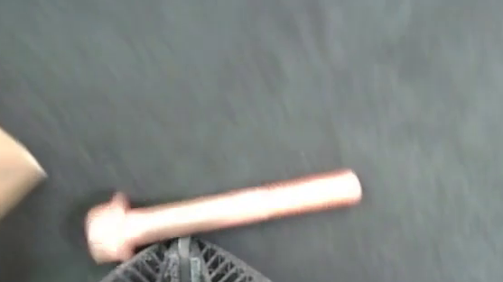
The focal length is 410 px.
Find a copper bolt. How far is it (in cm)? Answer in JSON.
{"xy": [116, 229], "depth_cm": 12.9}
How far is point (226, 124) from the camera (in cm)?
13.4
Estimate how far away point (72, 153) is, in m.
0.132
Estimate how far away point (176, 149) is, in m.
0.134
